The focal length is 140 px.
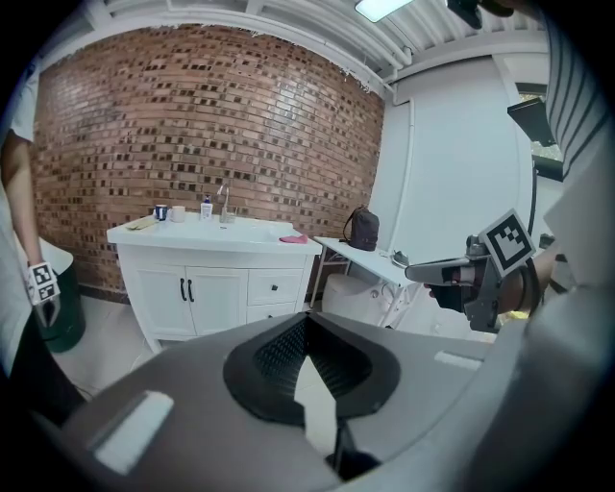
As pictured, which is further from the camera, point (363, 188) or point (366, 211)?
point (363, 188)

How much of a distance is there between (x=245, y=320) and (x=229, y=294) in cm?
20.5

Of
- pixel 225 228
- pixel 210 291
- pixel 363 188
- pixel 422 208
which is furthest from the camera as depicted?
pixel 363 188

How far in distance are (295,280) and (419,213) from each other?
115.4 cm

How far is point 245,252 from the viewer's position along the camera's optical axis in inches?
24.62

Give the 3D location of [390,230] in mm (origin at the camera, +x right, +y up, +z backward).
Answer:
(803, 146, -1304)

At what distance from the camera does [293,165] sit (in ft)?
3.44

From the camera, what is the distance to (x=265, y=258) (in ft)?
2.23

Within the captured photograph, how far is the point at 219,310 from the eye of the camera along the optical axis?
64.8 cm

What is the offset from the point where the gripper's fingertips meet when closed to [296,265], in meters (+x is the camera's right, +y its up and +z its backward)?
(-0.072, -0.057, -0.655)

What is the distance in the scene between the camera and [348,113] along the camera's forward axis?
3.573 ft

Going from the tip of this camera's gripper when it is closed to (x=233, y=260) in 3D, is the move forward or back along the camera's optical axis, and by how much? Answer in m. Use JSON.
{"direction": "forward", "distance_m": 0.502}

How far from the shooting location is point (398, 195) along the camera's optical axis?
4.060 feet

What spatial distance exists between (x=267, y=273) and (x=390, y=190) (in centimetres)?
139.3

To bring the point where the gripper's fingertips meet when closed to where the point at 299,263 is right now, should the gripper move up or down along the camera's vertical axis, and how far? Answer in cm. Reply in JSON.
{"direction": "down", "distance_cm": 4.7}

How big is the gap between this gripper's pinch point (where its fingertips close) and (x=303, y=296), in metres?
0.79

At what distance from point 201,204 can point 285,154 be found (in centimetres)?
70.8

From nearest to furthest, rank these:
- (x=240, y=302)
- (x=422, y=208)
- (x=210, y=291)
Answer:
(x=210, y=291), (x=240, y=302), (x=422, y=208)

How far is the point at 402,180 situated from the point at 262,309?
5.231 ft

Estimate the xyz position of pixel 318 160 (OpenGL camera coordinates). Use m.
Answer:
(0.086, 0.713, -1.125)

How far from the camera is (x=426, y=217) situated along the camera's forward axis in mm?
1003

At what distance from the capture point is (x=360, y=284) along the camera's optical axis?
1184 millimetres

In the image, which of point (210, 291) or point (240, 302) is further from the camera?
point (240, 302)

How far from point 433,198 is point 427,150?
47.0cm

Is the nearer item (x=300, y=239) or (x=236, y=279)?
(x=236, y=279)

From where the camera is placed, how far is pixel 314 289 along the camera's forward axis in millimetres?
1420

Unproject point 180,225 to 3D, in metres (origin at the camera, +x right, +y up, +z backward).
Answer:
(-0.739, 0.114, -0.674)
